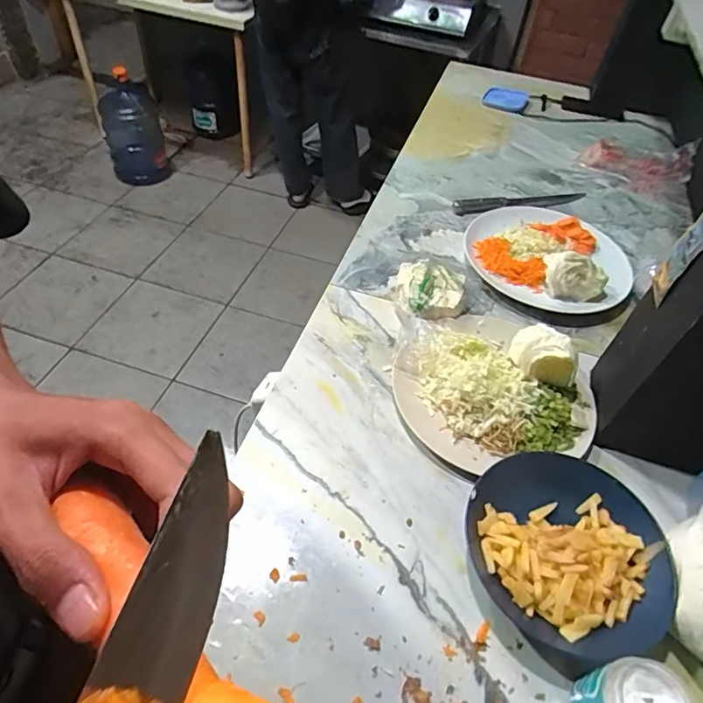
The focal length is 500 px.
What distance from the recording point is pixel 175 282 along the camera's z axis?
210.9cm

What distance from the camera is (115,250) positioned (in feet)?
7.231

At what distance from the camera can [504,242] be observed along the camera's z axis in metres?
0.845

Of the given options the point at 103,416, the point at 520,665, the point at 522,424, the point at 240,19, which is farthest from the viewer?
the point at 240,19

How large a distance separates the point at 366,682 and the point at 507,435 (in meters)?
0.300

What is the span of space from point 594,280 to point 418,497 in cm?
43.4

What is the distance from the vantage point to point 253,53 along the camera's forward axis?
208.3cm

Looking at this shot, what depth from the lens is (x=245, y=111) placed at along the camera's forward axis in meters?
2.426

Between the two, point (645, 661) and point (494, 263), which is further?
point (494, 263)

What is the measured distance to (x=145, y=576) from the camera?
0.438ft

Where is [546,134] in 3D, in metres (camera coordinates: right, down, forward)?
(0.461, -0.512, 1.180)

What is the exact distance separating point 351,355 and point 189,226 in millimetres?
1913

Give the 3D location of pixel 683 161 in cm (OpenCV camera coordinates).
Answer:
(68.3, -39.1, 103.0)

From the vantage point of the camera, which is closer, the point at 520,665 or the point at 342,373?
the point at 520,665

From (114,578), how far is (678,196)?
1196 mm

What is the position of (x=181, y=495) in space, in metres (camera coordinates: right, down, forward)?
(-0.046, 0.039, 0.137)

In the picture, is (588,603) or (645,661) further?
(588,603)

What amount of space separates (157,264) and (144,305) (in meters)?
0.205

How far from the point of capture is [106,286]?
2065mm

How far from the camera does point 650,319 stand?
0.540 m

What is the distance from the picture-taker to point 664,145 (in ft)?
3.585

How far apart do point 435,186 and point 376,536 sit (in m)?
0.714

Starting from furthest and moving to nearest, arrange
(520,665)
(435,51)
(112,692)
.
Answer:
(435,51), (520,665), (112,692)
